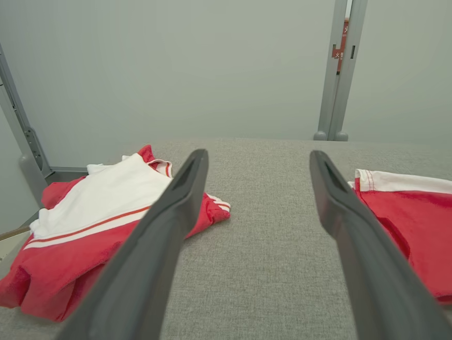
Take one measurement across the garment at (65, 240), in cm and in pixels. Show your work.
Real size: about 16.8 cm
Opposite edges: (17, 305), (130, 156)
Apparent size = sqrt((130 - 17)^2 + (305 - 156)^2) = 187 px
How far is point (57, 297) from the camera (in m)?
0.175
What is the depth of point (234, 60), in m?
0.711
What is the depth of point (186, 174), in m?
0.090
